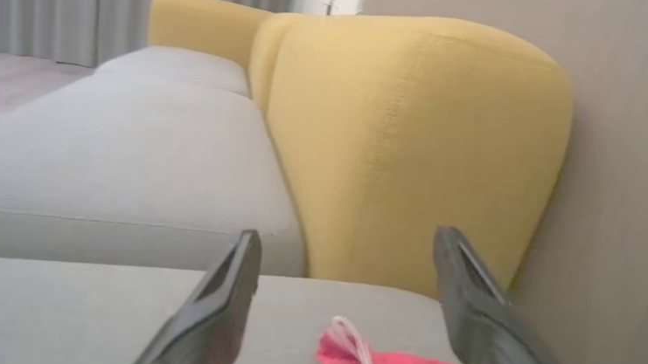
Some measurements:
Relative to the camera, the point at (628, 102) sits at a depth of 56 centimetres.
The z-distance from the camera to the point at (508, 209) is 60 centimetres.
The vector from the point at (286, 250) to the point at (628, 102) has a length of 52 centimetres.
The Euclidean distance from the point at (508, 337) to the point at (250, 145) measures 94 centimetres.
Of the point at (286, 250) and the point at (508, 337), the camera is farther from the point at (286, 250).
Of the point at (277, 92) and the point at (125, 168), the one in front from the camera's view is the point at (125, 168).
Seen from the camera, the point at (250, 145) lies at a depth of 98 centimetres.
